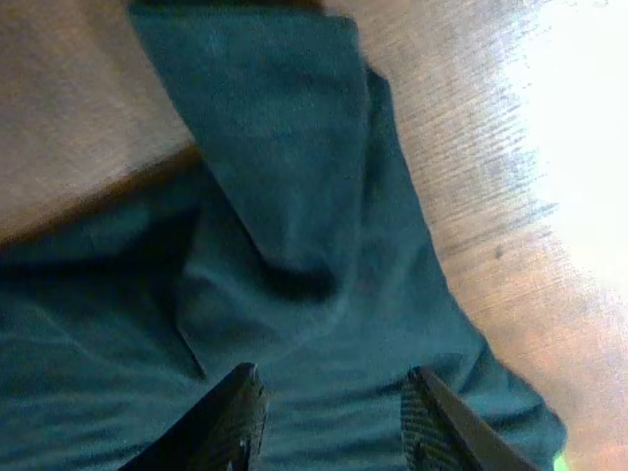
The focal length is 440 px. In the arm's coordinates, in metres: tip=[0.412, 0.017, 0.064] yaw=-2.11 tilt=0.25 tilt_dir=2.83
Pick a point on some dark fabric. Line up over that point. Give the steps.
Dark fabric: at (260, 263)
Where the gripper would land: (323, 220)
Gap right in the image ≈ -0.022 m
Gap up in the image ≈ -0.019 m
Image right, in the arm's axes = (cos(yaw), sin(yaw)) = (cos(-2.11), sin(-2.11)) = (-0.513, -0.858)
Image up, in the arm's axes = (-sin(yaw), cos(yaw)) = (0.858, -0.513)
Move = gap right * image right + gap up * image up = -0.022 * (-0.513, -0.858) + (-0.019) * (0.858, -0.513) = (-0.005, 0.029) m
Target = tip + move = (0.412, 0.017) + (-0.005, 0.029) = (0.407, 0.046) m
Distance to move = sqrt((-0.005)^2 + 0.029^2) = 0.029 m
Lined up to begin with (within 0.02 m)? 0.029 >= 0.02, so no
